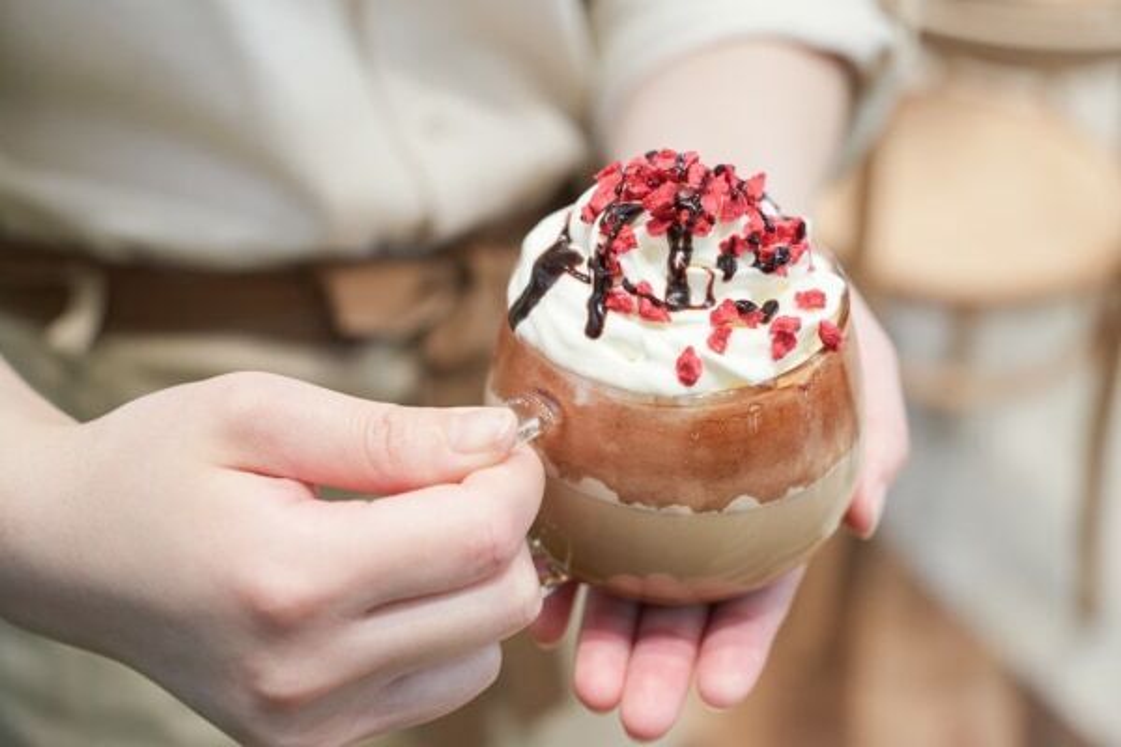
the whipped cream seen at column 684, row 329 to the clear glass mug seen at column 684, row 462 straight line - 0.031 meters.
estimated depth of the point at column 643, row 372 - 0.476 meters.
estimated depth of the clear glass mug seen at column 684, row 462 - 0.481 meters.
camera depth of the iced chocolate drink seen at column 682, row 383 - 0.475 meters.
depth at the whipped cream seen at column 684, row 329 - 0.481 meters.
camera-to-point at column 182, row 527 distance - 0.448 meters.
